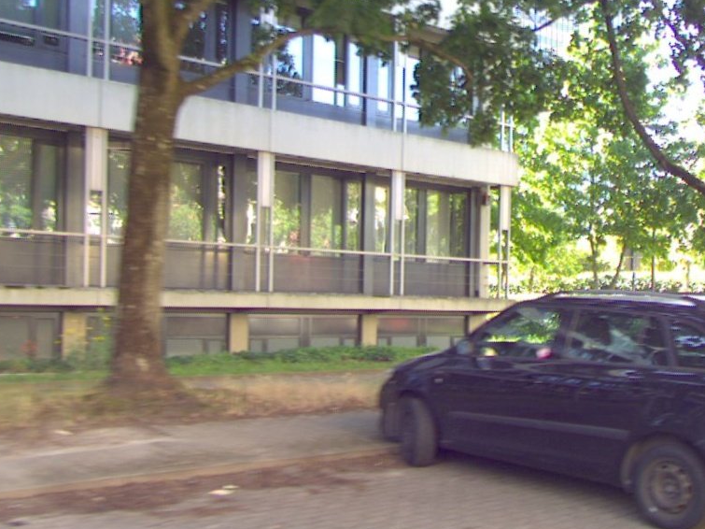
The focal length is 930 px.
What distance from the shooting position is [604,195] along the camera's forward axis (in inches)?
1106

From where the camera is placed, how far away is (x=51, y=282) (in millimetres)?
17161

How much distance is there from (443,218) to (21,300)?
12.2 metres

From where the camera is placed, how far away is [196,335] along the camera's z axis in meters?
20.1

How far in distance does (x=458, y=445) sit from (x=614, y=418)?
1621 mm

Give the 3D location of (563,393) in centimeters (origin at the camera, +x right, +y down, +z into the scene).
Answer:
(152, 89, 655)

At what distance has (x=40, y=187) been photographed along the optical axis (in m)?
19.0

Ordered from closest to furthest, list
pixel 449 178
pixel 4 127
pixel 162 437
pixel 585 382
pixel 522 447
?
1. pixel 585 382
2. pixel 522 447
3. pixel 162 437
4. pixel 4 127
5. pixel 449 178

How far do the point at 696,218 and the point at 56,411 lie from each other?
20.1 meters

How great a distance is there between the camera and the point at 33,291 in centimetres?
1676

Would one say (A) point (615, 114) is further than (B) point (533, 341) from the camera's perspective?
Yes

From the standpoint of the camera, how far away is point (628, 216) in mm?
26622

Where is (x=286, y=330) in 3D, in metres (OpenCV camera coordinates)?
(-1.52, 1.46, 21.50)

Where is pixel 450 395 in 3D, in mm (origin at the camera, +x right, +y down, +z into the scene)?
(805, 1034, 7515)

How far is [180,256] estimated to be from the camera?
65.7 ft

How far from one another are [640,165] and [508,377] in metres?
22.2

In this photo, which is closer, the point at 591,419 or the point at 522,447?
the point at 591,419

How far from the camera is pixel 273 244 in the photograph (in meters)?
20.0

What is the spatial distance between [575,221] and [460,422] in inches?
829

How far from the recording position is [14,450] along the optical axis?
7.33 meters

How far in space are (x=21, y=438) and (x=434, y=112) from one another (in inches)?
342

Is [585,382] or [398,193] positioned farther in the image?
[398,193]

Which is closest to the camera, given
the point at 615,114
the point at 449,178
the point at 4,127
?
the point at 4,127
